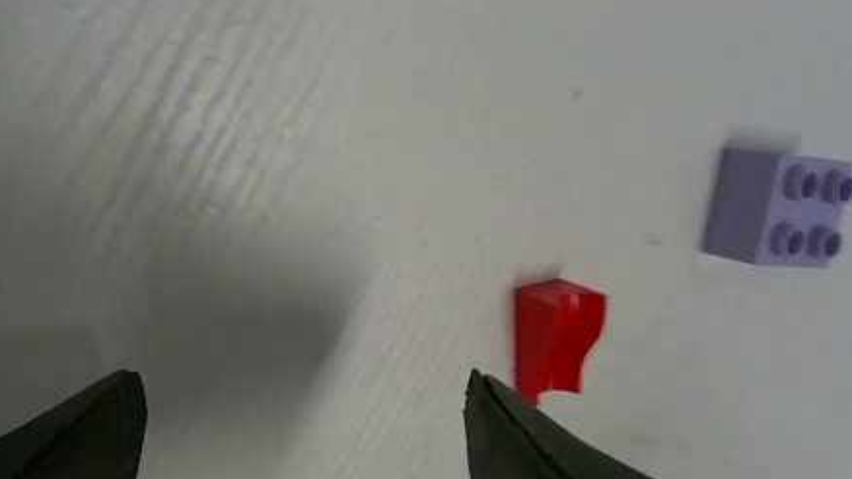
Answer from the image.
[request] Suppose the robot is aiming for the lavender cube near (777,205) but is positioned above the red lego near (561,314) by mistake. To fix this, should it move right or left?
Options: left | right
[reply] right
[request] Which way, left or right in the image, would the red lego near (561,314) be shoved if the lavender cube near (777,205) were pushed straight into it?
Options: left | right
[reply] left
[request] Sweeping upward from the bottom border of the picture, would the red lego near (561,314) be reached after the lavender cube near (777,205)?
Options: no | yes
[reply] no
